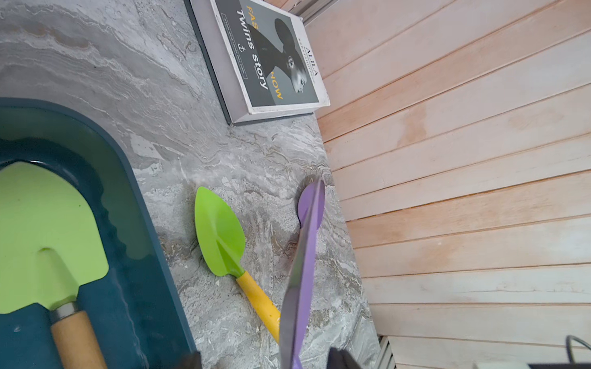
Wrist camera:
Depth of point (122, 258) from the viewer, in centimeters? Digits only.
20.6
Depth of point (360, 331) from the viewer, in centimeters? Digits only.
55.6
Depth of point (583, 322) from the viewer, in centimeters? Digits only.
50.5
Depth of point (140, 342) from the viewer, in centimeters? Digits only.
21.1
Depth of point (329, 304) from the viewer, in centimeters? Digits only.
48.3
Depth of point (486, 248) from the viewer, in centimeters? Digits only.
55.3
